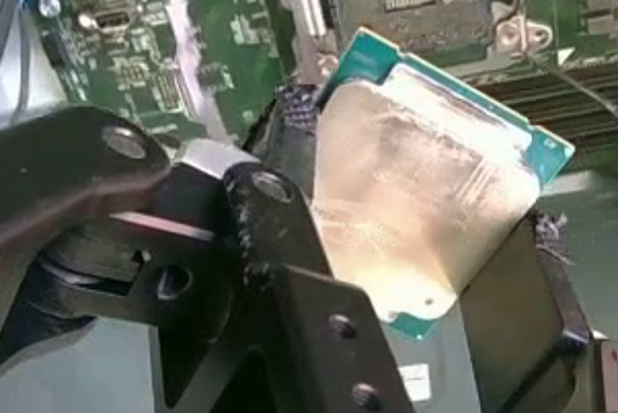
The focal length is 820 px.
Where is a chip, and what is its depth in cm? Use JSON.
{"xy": [421, 192], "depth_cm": 14.5}
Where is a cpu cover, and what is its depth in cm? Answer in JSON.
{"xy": [309, 1], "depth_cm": 29.9}
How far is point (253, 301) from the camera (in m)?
0.092
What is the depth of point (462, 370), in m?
0.268
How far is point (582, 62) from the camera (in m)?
0.318
